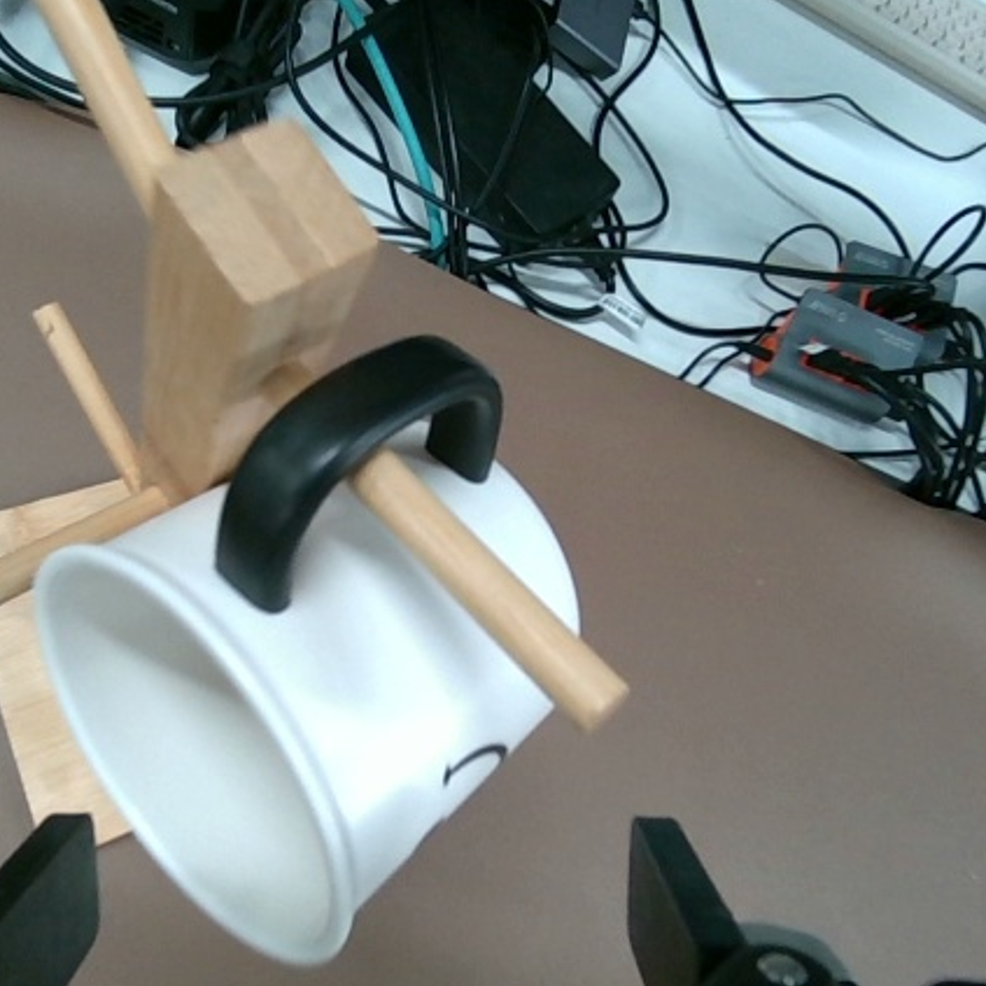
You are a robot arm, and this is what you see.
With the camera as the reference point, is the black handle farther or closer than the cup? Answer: closer
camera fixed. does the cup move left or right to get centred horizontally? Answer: right
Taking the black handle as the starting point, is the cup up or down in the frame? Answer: down
